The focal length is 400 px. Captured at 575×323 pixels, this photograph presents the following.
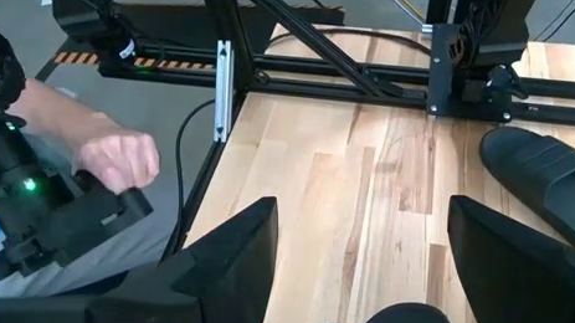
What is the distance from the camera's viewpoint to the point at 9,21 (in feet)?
8.387

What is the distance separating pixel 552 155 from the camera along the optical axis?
47.3 cm

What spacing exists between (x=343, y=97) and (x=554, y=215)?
0.341 meters

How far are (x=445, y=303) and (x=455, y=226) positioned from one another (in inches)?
16.12

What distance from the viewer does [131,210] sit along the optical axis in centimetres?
37.2

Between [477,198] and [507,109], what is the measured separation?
14.9 cm

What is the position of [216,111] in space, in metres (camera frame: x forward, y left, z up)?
(0.640, 0.108, 0.079)

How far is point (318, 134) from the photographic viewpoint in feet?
2.034

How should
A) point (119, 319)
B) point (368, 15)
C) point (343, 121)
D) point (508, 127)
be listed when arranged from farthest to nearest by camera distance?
point (368, 15) → point (343, 121) → point (508, 127) → point (119, 319)

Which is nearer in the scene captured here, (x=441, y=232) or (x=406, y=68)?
(x=441, y=232)

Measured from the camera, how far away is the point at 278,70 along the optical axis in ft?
2.281

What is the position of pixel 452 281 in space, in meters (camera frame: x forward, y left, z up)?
(0.468, -0.197, -0.143)

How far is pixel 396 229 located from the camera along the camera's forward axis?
515 millimetres

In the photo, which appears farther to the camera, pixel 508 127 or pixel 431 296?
pixel 508 127

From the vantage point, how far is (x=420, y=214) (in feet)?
1.709

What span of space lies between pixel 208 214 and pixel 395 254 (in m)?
0.258

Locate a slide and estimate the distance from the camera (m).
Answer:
(548,168), 0.460 m

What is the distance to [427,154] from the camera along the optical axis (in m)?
0.569
